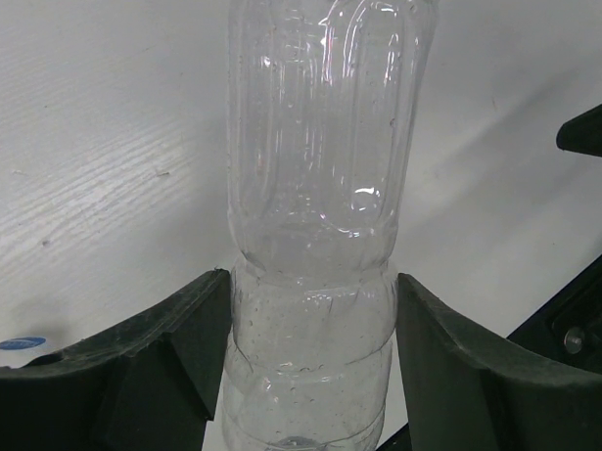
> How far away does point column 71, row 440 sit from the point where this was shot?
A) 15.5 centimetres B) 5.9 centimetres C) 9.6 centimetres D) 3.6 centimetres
B
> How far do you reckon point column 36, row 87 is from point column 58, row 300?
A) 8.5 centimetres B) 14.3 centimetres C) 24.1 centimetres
B
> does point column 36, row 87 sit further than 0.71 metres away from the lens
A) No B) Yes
A
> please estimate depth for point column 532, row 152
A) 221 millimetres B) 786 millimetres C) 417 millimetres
C
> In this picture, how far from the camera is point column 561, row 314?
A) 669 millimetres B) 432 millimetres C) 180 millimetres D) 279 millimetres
B
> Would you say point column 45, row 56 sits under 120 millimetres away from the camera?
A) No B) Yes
A
